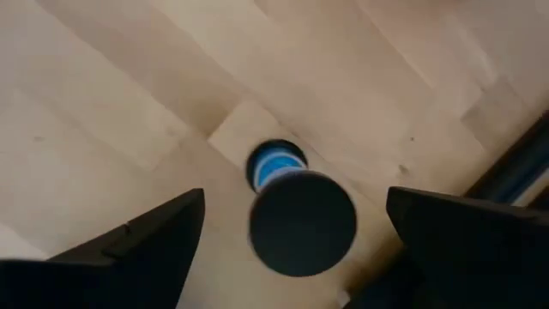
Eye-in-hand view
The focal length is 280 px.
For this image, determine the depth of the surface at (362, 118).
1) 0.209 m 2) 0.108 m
1
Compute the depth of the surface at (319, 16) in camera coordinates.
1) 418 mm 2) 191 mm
2
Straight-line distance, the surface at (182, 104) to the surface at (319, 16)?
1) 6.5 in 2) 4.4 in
2
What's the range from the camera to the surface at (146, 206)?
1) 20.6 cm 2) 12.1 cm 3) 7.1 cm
1
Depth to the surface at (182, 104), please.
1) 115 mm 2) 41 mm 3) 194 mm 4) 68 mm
3
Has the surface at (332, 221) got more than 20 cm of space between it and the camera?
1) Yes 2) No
2
